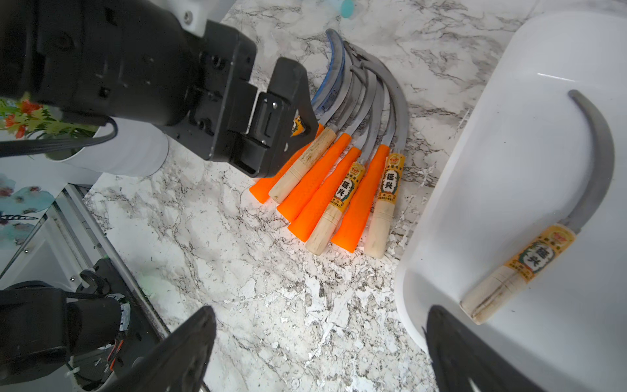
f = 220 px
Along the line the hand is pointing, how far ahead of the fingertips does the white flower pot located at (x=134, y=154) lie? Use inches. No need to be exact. 11 inches
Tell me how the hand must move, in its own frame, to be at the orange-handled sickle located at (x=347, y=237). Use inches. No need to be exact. 2 inches to the right, 3 inches down and 6 inches forward
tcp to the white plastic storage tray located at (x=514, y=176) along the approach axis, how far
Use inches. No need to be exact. 7 inches
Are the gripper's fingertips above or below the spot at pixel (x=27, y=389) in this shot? above
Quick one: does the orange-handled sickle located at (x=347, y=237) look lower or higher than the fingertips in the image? higher
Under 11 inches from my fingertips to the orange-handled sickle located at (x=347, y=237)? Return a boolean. true
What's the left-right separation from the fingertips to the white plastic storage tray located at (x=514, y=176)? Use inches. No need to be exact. 9 inches to the right
